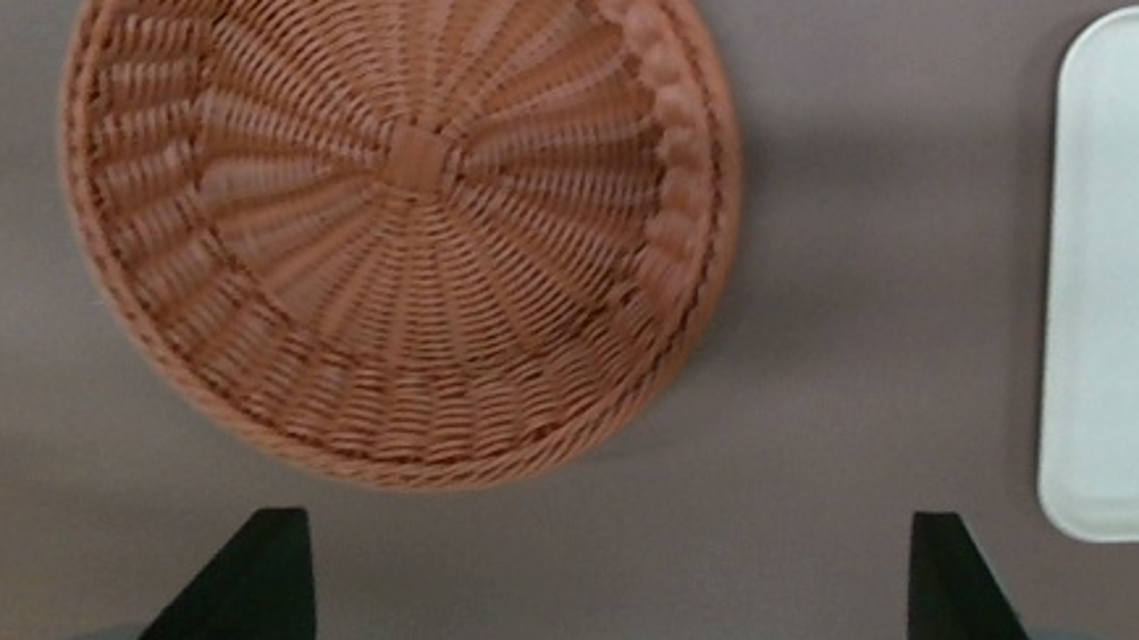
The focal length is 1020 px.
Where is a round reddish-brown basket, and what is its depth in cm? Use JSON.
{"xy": [405, 145], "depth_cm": 47.0}
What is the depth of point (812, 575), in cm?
53.1
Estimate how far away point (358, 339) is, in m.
0.494
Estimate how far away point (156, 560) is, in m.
0.542
